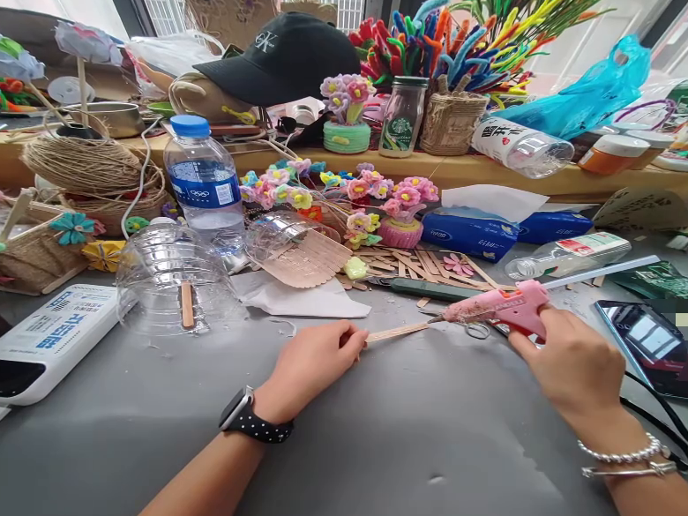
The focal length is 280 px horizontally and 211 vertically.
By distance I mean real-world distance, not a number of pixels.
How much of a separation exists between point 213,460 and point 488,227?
1.475 feet

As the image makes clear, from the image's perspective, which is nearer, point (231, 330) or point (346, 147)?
point (231, 330)

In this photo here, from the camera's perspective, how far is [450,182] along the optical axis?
45.9 centimetres

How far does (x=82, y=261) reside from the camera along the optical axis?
0.355 m

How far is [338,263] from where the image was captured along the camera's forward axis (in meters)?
0.383

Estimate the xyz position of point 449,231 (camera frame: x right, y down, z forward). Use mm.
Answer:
(166, -55, 445)

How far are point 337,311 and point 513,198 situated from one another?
323 mm

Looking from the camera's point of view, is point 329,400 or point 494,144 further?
point 494,144

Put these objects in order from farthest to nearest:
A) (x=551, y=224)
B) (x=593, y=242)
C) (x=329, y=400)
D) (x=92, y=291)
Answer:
(x=551, y=224) → (x=593, y=242) → (x=92, y=291) → (x=329, y=400)

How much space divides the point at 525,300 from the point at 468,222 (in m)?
0.203

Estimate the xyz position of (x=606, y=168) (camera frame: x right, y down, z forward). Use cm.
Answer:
(39.3, -17.8, 42.5)

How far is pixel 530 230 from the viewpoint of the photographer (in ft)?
1.588

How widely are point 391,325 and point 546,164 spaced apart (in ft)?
1.170

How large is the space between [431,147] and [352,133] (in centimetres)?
13.5

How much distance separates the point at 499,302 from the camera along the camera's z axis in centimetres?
27.4

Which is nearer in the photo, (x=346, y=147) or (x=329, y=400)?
(x=329, y=400)

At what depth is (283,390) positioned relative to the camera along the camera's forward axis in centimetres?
20.8

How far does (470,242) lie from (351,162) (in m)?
0.246

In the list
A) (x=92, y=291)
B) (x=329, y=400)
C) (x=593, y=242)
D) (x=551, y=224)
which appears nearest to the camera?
(x=329, y=400)

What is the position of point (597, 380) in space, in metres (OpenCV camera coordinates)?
(0.193, 0.125, 0.210)

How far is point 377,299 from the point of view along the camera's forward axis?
0.361 m

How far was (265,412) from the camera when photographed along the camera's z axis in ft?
0.645

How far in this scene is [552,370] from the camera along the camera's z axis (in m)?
0.222
